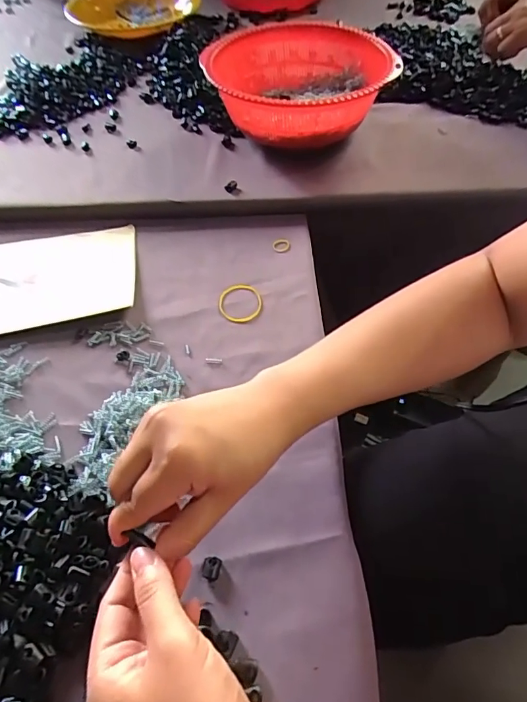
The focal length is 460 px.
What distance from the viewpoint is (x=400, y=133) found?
0.640 metres

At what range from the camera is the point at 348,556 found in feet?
1.090

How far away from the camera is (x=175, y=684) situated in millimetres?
201

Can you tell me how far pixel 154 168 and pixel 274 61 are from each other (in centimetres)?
24.7

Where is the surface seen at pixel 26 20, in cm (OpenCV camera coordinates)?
(-45.0, -62.6, 87.7)

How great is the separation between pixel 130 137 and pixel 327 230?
30.6 cm

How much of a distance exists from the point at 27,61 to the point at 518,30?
754 mm

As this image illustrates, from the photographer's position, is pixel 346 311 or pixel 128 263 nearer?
pixel 128 263

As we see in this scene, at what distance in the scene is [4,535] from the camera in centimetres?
32.5

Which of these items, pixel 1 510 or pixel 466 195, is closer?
pixel 1 510

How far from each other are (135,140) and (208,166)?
0.395ft

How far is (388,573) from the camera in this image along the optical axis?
414 mm

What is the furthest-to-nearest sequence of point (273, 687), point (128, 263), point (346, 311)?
point (346, 311) → point (128, 263) → point (273, 687)

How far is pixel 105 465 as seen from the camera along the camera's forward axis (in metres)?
0.368

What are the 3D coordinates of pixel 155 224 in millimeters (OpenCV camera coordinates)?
(-128, -150, 552)

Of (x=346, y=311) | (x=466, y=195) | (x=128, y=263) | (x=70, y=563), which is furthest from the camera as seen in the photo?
(x=346, y=311)

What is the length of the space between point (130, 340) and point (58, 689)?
27.3 centimetres

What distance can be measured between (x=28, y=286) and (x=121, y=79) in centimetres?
42.6

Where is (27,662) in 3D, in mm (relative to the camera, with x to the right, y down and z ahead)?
(-145, 192, 285)

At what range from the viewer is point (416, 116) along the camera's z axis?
0.669 meters

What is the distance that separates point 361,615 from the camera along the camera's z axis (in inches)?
12.32

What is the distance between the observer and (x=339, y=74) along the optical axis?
0.662 metres

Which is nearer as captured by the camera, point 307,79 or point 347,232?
point 347,232
